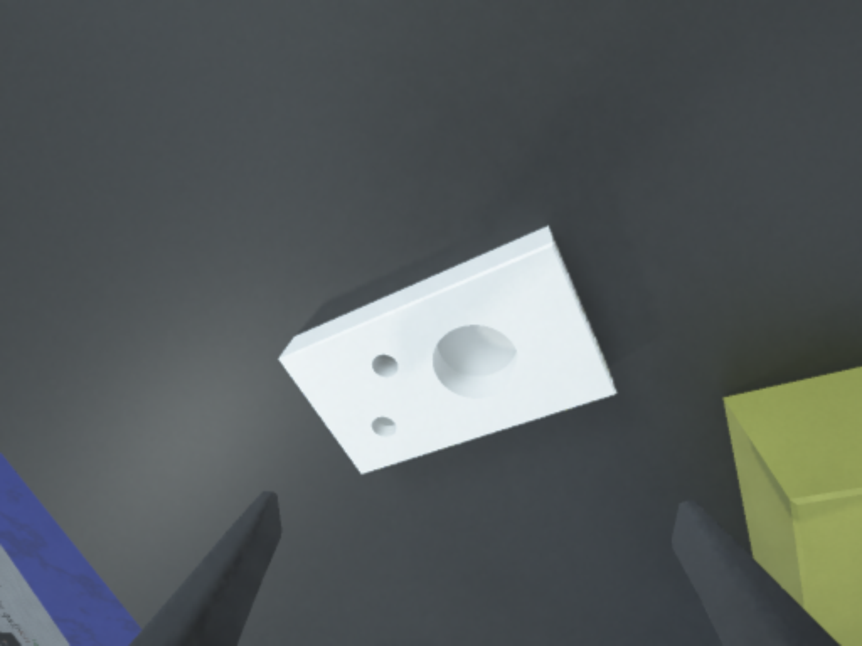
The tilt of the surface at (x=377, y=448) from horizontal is 0 deg.
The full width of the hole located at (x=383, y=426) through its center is 0.7 cm.
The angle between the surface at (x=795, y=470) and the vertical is 0 deg.
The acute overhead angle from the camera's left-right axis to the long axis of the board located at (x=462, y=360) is 27 deg.
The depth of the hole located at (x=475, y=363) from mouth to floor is 1.0 cm.
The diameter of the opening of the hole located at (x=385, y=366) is 0.6 cm.
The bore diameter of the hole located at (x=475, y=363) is 2.0 cm.
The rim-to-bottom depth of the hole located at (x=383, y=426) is 0.4 cm.
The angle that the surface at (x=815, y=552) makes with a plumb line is 90 deg.
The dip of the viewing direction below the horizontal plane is 61 deg.
